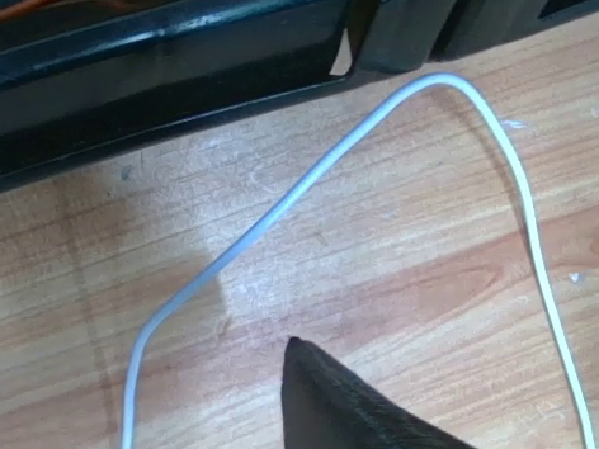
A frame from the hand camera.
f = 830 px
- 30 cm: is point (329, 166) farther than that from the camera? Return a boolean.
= false
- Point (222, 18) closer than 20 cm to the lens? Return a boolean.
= true
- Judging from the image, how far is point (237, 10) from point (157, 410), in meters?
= 0.092
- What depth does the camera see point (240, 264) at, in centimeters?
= 17.1
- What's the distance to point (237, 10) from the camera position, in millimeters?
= 114
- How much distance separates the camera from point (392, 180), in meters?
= 0.180
